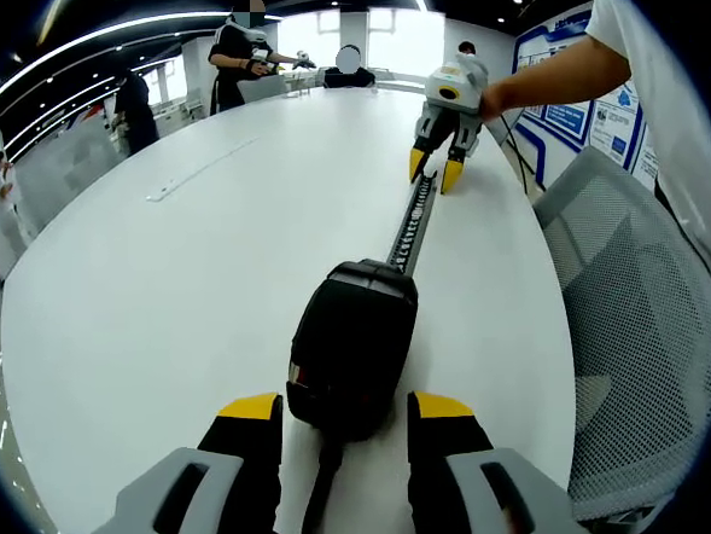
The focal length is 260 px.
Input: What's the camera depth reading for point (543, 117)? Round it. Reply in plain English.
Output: Roughly 1.91 m from the viewpoint.
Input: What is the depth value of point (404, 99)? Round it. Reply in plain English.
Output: Approximately 1.12 m.
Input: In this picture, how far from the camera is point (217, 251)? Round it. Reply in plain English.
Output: 0.23 m or so.
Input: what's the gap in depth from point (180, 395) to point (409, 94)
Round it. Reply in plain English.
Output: Around 1.23 m deeper.
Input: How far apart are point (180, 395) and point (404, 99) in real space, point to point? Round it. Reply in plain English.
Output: Around 1.44 m.
